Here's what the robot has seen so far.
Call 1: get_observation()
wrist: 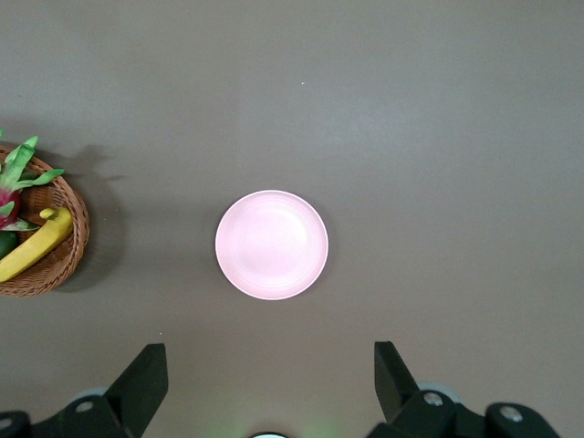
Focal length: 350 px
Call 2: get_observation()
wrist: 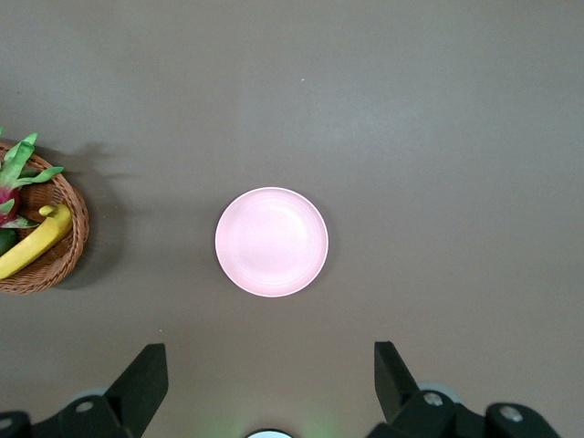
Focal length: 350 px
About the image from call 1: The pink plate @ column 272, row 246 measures 19.9 centimetres across.
